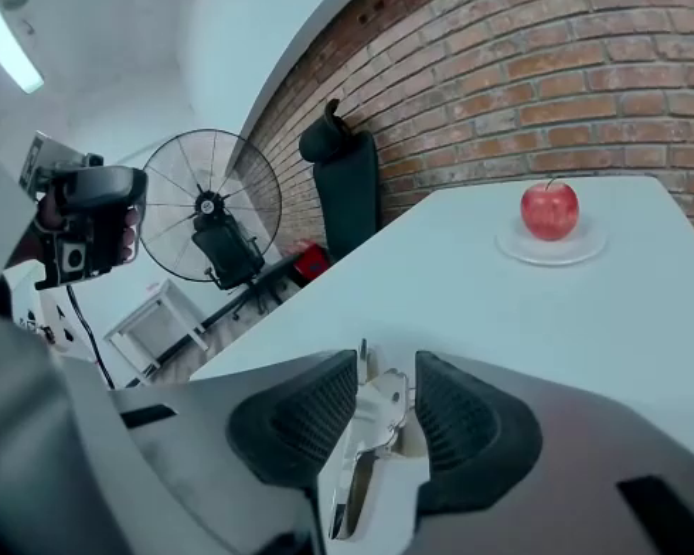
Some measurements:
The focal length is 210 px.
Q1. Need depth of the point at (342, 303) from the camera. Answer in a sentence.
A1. The z-distance from the camera to the point at (342, 303) is 343 mm.

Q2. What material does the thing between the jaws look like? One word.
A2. Metal

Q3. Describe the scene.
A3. A gripper with dark, textured finger pads is over a white table, with a shiny metal item between its jaws. A red apple sits on a white plate on the table. Behind are a brick wall, a large round fan, dark office chairs and another gripper device at the left.

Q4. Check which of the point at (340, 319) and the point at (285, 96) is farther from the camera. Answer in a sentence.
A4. Depth comparison of the point at (340, 319) and the point at (285, 96): the farther is the point at (285, 96).

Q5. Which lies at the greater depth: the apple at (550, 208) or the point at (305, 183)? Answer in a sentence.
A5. Of the two, the apple at (550, 208) and the point at (305, 183), the farther is the point at (305, 183).

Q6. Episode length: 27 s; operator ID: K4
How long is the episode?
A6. 27 seconds

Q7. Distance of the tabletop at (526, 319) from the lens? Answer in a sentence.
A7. As far as I can tell, the tabletop at (526, 319) is 163 mm from the camera.

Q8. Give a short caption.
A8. A red apple rests on a white plate near a brick wall, seen from a gripper camera.

